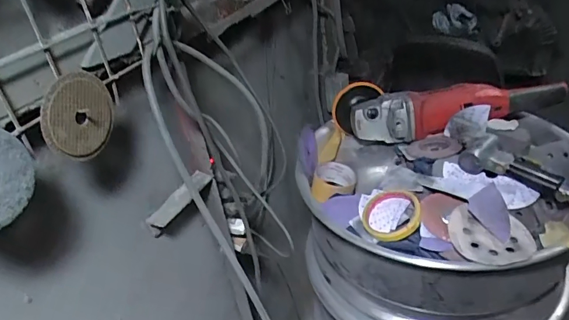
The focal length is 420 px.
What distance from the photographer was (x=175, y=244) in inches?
26.53

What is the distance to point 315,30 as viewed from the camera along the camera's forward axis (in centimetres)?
105.1

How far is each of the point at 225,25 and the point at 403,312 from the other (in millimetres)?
544

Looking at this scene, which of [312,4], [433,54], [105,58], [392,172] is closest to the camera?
[105,58]

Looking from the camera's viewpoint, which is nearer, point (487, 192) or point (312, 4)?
point (487, 192)

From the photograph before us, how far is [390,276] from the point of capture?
25.41 inches

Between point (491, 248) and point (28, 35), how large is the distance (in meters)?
0.601

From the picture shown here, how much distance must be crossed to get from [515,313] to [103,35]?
697mm

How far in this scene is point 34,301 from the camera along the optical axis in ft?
1.536

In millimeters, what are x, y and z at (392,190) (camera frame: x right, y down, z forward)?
(175, 50, 687)

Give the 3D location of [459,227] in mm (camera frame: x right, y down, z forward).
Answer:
(250, 97, 608)

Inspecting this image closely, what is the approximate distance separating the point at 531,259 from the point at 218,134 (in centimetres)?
47.1

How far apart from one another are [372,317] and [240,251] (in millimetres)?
258

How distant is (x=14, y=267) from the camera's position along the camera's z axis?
1.446 ft

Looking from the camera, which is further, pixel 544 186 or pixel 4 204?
pixel 544 186

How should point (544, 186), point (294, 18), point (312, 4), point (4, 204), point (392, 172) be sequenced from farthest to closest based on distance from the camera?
1. point (312, 4)
2. point (294, 18)
3. point (392, 172)
4. point (544, 186)
5. point (4, 204)

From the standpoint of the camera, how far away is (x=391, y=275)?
64.0cm

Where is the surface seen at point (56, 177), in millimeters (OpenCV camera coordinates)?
(-248, 19, 462)

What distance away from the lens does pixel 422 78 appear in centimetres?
155.1

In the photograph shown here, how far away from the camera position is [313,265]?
0.834 m

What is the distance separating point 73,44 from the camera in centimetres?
41.1

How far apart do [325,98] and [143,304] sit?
2.251ft
